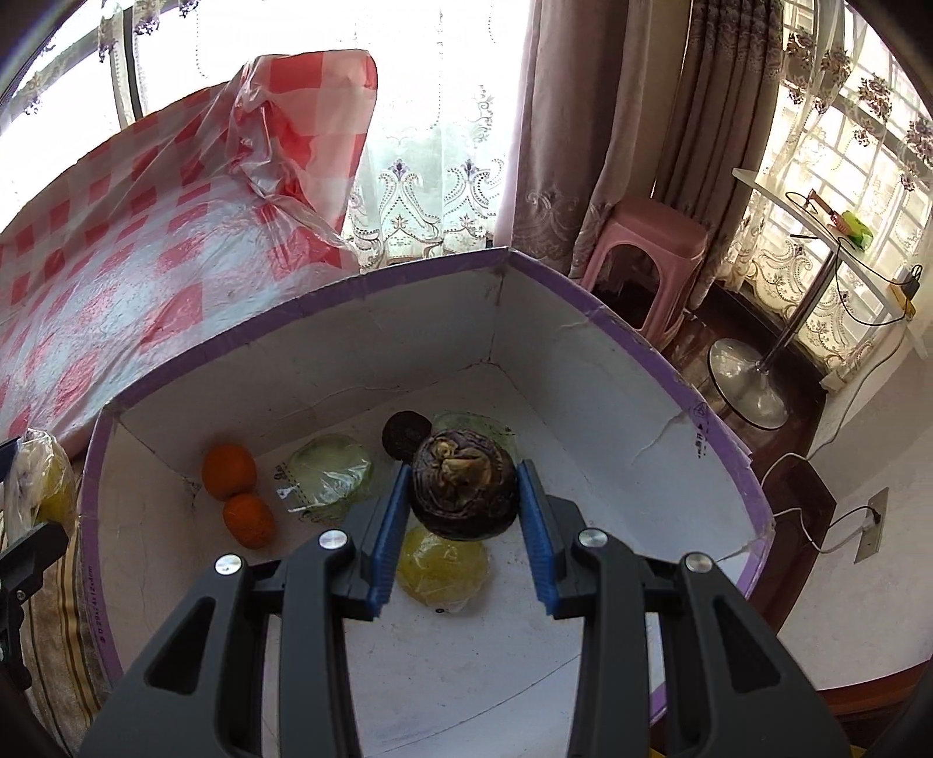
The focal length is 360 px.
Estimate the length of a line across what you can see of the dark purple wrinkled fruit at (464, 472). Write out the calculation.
Actual size ≈ 3.7 cm
Endpoints: (464, 430), (466, 540)
Apparent size = √((466 - 464)² + (540 - 430)²) = 110 px
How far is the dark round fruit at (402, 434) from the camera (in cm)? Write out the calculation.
Actual size ≈ 3.6 cm
Endpoints: (389, 455), (417, 413)
Apparent size = √((417 - 389)² + (455 - 413)²) = 50 px
Depth = focal length · actual size / apparent size = 360 · 3.6 / 50 = 25.9 cm
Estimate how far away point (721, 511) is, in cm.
14.7
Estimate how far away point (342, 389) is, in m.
0.26
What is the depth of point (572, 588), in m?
0.07
